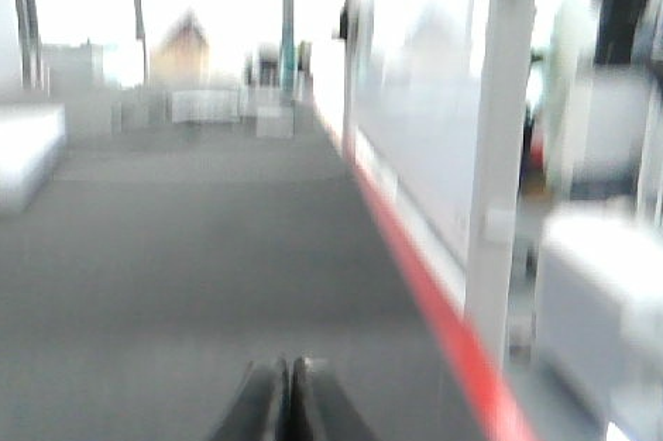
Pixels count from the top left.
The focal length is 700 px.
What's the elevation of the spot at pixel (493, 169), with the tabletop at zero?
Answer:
It's 0.145 meters up.
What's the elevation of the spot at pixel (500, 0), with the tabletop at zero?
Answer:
It's 0.287 meters up.
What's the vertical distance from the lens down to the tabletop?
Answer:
The camera is at 0.269 meters.
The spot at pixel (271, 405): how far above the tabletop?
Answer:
It's 0.217 meters up.
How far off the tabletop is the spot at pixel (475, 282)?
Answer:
It's 0.036 meters up.
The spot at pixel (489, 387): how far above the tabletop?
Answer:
Its height is 0.000 meters.
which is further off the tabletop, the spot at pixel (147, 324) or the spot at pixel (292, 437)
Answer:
The spot at pixel (292, 437) is higher.
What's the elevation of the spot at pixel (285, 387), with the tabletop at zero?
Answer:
Its height is 0.216 meters.
